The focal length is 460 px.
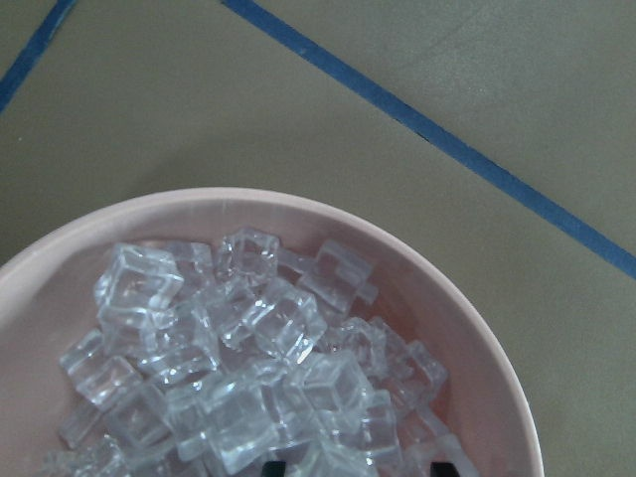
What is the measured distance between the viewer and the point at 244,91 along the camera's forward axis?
240 millimetres

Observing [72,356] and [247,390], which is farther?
[72,356]

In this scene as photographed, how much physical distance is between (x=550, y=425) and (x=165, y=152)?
249 millimetres

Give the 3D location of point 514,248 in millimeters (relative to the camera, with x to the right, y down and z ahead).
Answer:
(104, 6, 244)

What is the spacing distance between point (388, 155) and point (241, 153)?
77 millimetres

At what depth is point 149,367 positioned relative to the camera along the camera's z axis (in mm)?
178

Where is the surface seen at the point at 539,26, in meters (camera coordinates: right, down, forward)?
(0.118, -0.113, 0.245)

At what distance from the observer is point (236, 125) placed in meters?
0.239

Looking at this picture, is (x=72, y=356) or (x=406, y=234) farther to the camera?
(x=406, y=234)

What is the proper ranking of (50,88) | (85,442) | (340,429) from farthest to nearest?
(50,88)
(85,442)
(340,429)

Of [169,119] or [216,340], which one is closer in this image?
[216,340]

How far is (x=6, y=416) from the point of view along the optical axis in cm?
17.8

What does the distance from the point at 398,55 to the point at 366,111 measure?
35 millimetres

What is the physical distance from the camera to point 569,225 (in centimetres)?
24.6

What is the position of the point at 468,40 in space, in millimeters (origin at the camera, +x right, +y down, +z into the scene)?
(79, -105, 244)

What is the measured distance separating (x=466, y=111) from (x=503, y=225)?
63 millimetres

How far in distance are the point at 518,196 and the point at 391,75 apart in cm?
9.3

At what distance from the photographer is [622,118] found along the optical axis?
24.7 cm

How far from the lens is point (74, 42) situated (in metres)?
0.237

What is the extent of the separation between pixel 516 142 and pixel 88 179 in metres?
0.225

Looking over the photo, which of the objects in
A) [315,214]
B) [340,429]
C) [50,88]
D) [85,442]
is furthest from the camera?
[50,88]

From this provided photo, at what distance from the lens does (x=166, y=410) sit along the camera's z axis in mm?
175

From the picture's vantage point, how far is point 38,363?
18.5 cm
